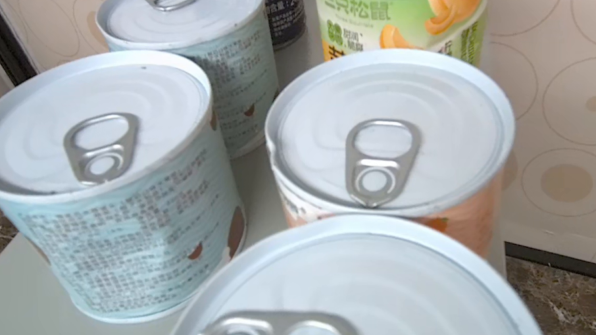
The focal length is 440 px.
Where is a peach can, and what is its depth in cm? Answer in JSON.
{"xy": [391, 129], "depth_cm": 13.2}
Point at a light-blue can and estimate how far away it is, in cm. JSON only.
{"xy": [93, 154], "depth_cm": 13.5}
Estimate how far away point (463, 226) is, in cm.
11.9
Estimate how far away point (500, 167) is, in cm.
11.8
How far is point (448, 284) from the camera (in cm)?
9.2
